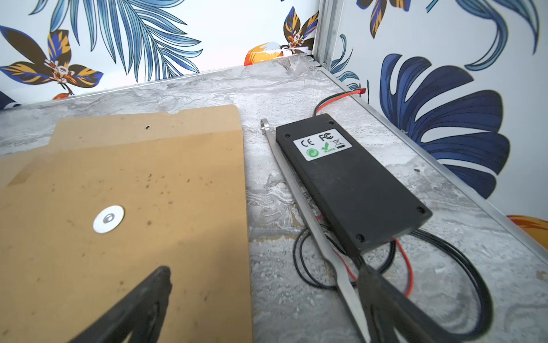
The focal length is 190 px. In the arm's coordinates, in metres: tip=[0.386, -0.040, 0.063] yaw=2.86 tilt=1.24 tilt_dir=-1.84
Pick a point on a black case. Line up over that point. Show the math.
Black case: at (372, 210)
Spot straight below the gripper: (268, 303)
Error right in the picture ≈ 0.085 m
Error up in the picture ≈ 0.057 m
Picture right, in the arm's axes = (cos(yaw), sin(yaw)) = (cos(2.86), sin(2.86)) = (-0.961, 0.278)
Picture up, in the arm's axes = (-sin(yaw), cos(yaw)) = (-0.278, -0.961)
Move = error right × picture right + error up × picture up = 0.085 × (-0.961, 0.278) + 0.057 × (-0.278, -0.961) = (-0.098, -0.031) m
Target = tip + move = (0.386, -0.040) + (-0.098, -0.031) = (0.288, -0.071) m
Length of the move = √((-0.098)² + (-0.031)²) = 0.103 m
Lined up before the move (within 0.02 m)? 0.103 ≥ 0.02, so no
